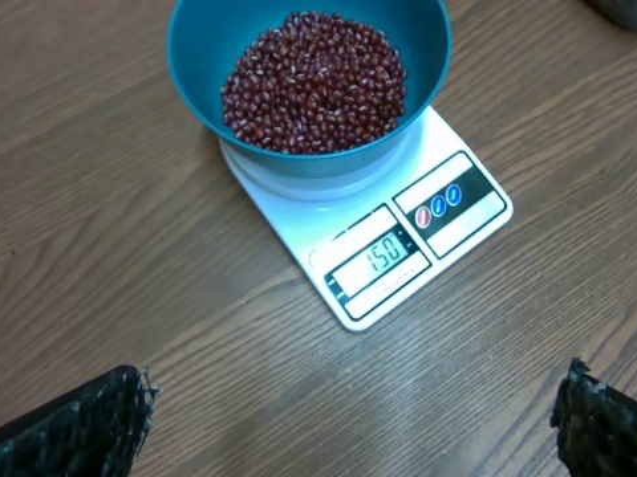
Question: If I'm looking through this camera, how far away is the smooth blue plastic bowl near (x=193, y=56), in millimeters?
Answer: I'd estimate 275 mm.

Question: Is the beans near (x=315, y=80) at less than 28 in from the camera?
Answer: Yes

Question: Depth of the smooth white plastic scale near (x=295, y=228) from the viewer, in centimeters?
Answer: Maybe 30.3 cm.

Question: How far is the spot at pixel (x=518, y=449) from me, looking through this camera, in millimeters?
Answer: Roughly 267 mm from the viewpoint.

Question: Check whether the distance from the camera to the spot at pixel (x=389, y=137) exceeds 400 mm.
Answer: No

